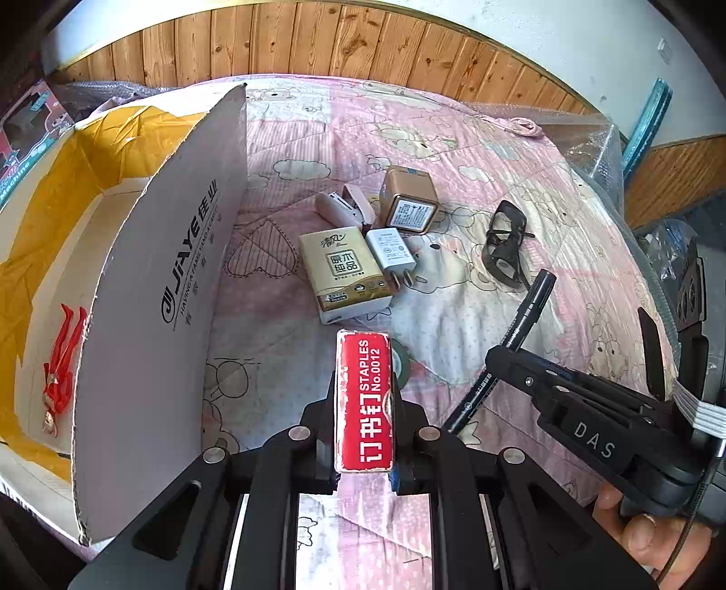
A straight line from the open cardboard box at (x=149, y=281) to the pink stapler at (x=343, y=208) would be 19 cm long.
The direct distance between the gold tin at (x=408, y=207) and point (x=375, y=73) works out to 50 cm.
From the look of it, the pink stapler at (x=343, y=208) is 25 cm from the camera.
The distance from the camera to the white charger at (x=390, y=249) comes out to 23 cm.
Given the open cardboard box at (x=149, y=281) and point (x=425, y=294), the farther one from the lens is point (x=425, y=294).
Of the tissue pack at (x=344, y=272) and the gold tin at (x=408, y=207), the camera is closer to the tissue pack.
